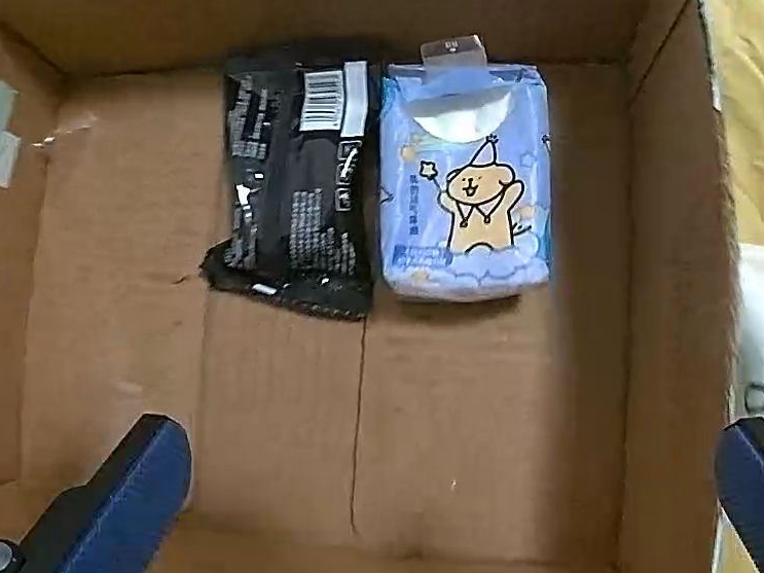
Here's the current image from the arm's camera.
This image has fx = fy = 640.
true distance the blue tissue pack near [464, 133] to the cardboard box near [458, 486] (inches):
6
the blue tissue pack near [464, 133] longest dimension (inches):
4
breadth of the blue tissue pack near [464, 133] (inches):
3
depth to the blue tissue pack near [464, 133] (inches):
10
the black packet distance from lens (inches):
11
